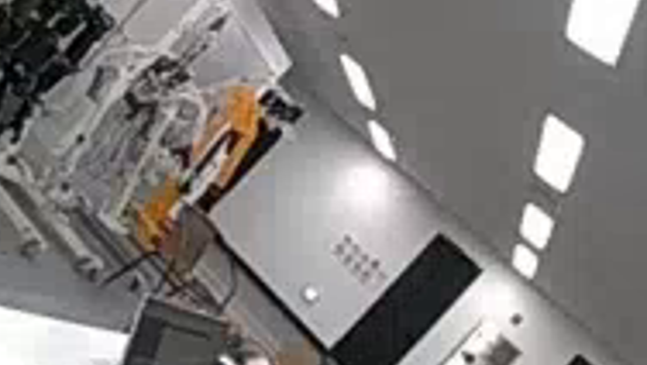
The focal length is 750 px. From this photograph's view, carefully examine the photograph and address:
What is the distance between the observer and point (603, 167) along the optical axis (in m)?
5.02

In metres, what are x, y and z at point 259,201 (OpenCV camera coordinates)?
(-0.781, 0.214, 8.973)

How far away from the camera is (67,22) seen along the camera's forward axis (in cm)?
315.7

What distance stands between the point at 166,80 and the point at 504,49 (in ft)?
6.79

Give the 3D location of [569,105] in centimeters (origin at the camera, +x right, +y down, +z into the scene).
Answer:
(146.6, -47.6, 462.3)

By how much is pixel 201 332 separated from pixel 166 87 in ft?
10.70

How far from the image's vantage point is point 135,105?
168.94 inches

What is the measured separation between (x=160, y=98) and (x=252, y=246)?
472.5cm

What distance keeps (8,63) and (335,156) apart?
6.19m

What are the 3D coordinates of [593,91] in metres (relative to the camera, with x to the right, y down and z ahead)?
(1.467, -0.509, 4.214)

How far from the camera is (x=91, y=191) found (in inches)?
222.13

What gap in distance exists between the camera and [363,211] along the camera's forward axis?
29.779 feet

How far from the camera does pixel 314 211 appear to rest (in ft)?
29.57

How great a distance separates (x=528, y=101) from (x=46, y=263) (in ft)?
10.49

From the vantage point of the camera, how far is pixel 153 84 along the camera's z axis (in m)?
4.29

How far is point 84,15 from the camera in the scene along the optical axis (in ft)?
10.49

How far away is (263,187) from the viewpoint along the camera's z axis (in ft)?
29.51
